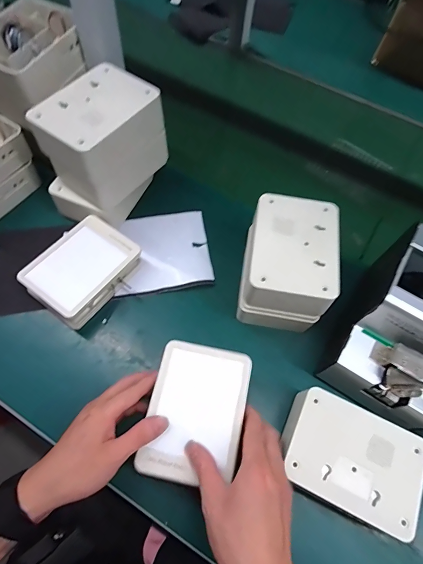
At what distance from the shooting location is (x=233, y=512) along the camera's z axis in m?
0.28

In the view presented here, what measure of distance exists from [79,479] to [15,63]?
0.49m

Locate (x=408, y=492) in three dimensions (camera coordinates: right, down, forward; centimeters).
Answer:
(20.0, 21.4, 33.5)

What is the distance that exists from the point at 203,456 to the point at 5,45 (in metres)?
0.56

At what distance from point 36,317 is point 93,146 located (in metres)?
0.24

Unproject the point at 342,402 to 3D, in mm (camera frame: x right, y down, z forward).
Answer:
(150, 138, 377)

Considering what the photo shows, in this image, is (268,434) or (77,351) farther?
(77,351)

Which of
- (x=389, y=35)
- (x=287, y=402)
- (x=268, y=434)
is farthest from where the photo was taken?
(x=389, y=35)

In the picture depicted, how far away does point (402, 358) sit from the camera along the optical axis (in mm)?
349

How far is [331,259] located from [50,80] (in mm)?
425

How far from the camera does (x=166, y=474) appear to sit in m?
0.33

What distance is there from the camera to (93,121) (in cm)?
39.2

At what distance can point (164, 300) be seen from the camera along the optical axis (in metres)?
0.47

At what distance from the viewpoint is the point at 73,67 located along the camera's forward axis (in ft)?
1.48

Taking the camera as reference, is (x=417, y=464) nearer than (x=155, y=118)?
Yes

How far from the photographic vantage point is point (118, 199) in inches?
18.65

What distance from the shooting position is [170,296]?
47.9 centimetres

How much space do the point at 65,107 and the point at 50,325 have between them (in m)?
0.28

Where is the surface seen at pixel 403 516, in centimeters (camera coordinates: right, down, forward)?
(19.1, 23.4, 32.8)

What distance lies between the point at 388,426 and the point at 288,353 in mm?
142

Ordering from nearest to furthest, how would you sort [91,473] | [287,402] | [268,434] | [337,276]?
[91,473]
[268,434]
[337,276]
[287,402]

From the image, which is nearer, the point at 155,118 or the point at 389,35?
the point at 155,118

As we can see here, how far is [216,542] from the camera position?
0.27 m
